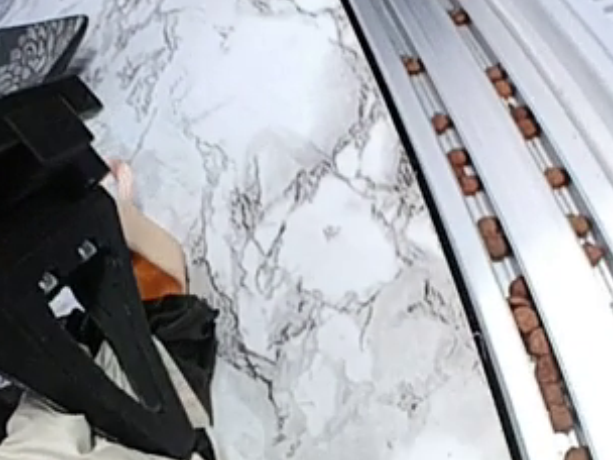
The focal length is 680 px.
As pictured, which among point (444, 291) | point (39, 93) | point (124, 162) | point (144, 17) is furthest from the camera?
point (144, 17)

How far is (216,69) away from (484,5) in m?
0.139

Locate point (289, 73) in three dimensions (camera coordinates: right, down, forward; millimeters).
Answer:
(-7, -74, 319)

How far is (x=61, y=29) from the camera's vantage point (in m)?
0.424

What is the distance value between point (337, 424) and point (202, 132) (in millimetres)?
170

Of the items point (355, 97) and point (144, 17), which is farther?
point (144, 17)

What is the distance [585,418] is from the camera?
0.173m

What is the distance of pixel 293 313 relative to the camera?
233 millimetres

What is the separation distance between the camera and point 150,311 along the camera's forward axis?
22.5cm

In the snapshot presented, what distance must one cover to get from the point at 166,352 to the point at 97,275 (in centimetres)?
3.2

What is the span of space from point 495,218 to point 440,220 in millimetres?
20

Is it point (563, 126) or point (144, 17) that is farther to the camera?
point (144, 17)

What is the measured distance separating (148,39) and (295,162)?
0.183 metres

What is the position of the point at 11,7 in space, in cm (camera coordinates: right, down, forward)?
(-27.6, -22.1, 58.9)

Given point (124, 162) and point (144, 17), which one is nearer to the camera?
point (124, 162)

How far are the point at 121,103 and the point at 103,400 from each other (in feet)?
0.808

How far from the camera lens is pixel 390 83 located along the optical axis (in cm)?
29.0

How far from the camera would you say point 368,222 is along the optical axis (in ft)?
0.799

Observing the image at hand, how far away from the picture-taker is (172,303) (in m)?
0.227

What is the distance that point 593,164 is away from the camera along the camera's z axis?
0.222m

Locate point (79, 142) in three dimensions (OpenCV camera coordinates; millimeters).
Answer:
(-56, -23, 164)

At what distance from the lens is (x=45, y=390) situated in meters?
0.150

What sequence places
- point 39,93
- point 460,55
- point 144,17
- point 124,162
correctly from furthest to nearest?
point 144,17 → point 124,162 → point 460,55 → point 39,93
